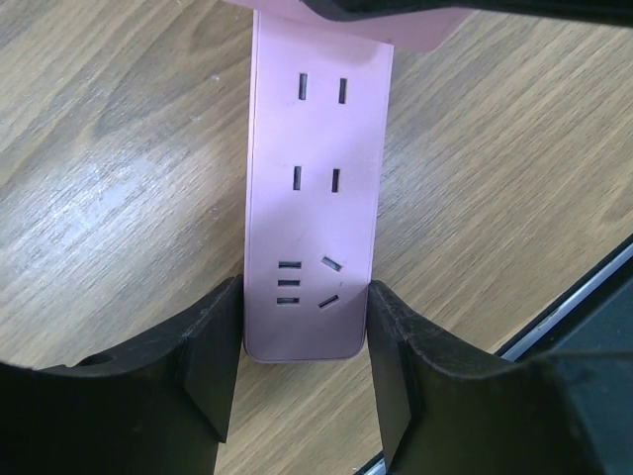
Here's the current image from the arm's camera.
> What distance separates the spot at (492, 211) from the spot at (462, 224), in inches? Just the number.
0.6
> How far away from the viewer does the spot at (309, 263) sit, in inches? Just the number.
5.0
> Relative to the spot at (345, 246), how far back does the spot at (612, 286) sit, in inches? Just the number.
2.5
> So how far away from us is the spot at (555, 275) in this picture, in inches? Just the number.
7.2
